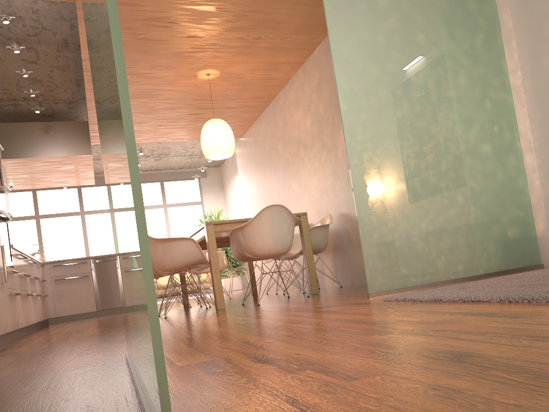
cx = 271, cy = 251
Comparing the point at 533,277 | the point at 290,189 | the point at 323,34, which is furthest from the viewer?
the point at 290,189

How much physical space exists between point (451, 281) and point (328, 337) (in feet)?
6.72

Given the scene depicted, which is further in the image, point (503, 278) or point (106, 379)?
point (503, 278)

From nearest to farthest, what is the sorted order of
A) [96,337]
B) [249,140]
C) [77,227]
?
[96,337] < [249,140] < [77,227]

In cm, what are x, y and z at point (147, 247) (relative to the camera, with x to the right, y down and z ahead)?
(-18, -1, 69)

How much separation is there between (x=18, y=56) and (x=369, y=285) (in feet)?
17.7

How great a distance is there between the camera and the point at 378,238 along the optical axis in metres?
3.25

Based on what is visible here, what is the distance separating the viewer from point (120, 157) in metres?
0.85

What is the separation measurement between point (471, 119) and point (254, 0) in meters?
2.28

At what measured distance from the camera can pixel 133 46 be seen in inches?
193

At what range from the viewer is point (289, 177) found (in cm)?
677

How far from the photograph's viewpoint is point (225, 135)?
221 inches

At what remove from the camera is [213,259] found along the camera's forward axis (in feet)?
14.2

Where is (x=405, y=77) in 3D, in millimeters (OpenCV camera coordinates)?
(983, -1273, 3455)

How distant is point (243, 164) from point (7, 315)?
18.0 ft

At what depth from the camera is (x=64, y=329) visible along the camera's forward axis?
4.85 meters

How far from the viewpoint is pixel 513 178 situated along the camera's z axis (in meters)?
3.70

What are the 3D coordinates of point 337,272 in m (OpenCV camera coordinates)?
(0.81, 0.25, 5.74)

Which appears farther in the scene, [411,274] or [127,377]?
[411,274]

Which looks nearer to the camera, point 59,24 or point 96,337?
point 96,337

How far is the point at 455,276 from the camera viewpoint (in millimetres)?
3435

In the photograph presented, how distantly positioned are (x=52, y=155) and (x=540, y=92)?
681cm

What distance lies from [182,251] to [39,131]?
470 cm
